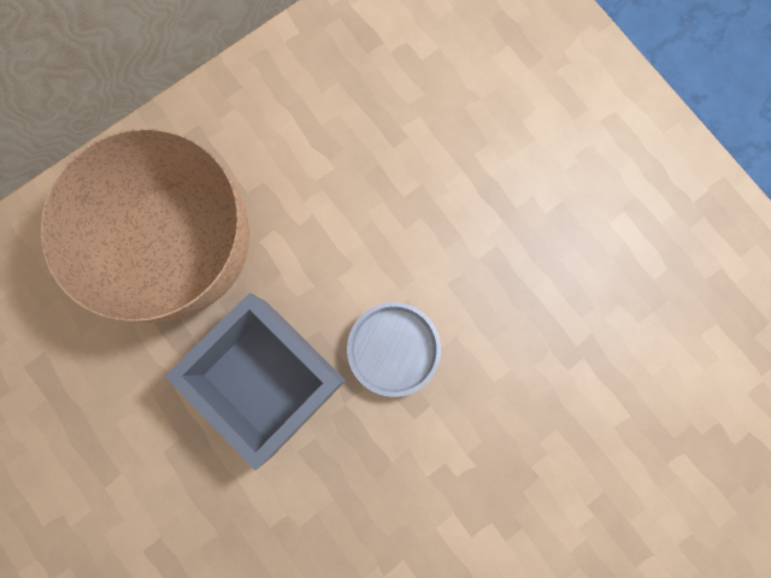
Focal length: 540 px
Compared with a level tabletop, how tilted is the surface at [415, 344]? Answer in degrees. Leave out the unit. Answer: 0
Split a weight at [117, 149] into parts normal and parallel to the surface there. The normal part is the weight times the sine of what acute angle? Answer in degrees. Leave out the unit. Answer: 4
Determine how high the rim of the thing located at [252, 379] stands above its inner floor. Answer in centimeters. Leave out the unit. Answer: 3.8
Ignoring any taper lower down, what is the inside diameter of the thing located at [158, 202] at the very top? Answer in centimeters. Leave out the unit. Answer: 10.9
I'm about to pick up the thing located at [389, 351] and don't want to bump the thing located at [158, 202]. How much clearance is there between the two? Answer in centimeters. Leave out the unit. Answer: 7.8
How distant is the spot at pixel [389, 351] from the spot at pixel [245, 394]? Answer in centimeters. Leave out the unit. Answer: 9.7
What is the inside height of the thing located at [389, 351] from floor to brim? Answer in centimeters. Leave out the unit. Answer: 1.2
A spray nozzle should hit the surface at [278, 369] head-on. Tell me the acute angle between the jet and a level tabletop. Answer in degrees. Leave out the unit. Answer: 90
